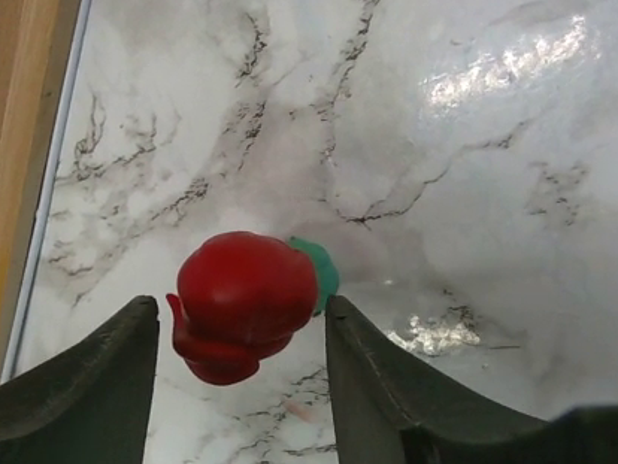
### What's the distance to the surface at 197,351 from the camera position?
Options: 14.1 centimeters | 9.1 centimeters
14.1 centimeters

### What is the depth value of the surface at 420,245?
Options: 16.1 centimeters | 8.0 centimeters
16.1 centimeters

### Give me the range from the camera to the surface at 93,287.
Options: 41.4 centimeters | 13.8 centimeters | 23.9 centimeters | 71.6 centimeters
23.9 centimeters

